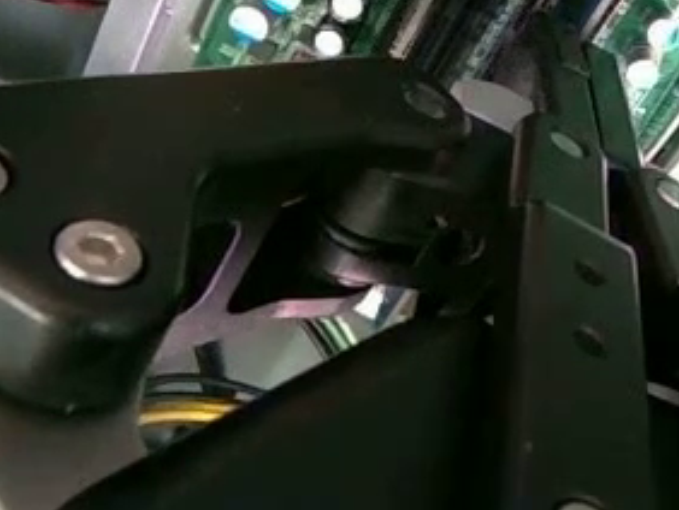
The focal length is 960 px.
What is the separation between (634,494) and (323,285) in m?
0.052

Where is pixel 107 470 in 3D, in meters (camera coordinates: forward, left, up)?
(0.073, 0.016, -0.015)

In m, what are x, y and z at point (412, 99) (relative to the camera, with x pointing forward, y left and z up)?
(0.113, -0.009, 0.019)

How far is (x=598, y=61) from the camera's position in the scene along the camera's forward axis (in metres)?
0.150

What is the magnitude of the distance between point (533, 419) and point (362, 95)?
5.0 cm

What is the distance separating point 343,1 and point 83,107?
0.314ft

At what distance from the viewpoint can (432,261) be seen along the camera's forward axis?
11.2 cm

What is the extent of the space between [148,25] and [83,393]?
14.6cm

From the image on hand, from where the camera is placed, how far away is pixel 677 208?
120 mm

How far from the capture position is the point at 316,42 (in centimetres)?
18.4

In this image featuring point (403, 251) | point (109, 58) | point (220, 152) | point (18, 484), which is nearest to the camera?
point (18, 484)

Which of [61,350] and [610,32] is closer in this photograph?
[61,350]

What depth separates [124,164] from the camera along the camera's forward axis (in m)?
0.084

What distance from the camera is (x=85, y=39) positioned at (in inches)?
8.79

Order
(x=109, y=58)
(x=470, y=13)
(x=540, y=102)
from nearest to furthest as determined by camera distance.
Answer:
(x=540, y=102) → (x=470, y=13) → (x=109, y=58)

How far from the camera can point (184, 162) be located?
0.288 ft

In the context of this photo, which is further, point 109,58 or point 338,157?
point 109,58

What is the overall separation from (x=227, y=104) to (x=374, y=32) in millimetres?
90

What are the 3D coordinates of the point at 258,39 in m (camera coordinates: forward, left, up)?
(0.190, 0.016, 0.043)

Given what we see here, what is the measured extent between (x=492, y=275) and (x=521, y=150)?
2.3 cm

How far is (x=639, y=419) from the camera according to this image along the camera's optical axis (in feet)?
0.247

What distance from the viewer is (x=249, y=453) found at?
69 mm
